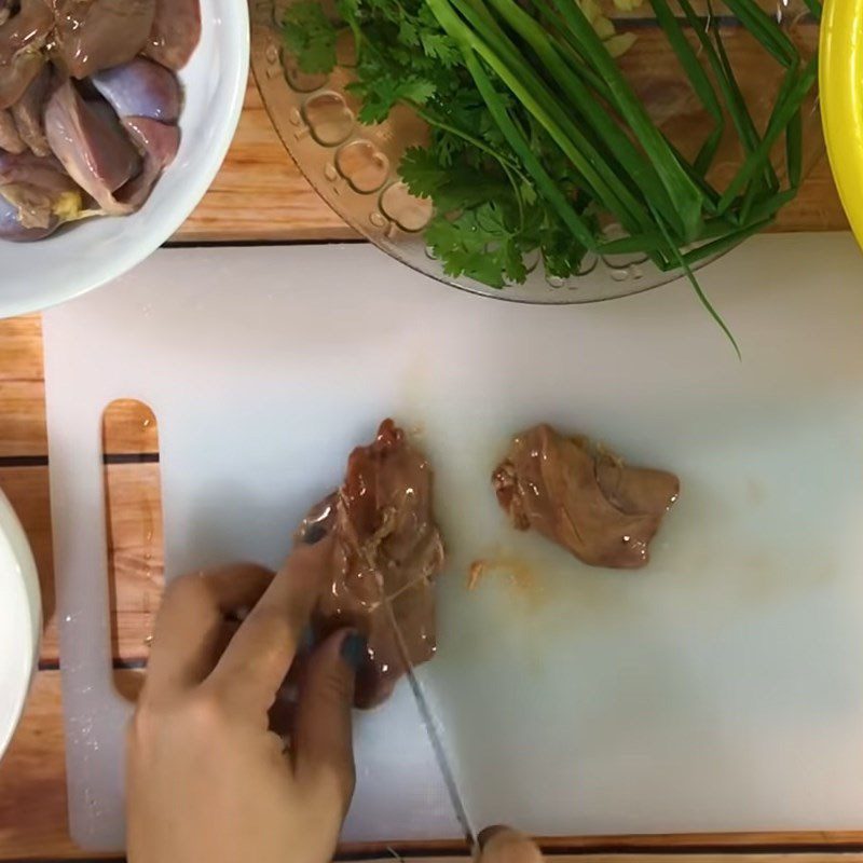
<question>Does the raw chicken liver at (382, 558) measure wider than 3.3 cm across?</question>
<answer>Yes.</answer>
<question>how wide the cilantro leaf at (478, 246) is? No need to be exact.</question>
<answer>3 cm.</answer>
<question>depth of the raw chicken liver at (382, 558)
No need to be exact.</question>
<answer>58 cm.</answer>
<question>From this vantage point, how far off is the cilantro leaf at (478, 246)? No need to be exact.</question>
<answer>51 cm.</answer>
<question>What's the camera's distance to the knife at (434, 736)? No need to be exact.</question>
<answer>59 cm.</answer>
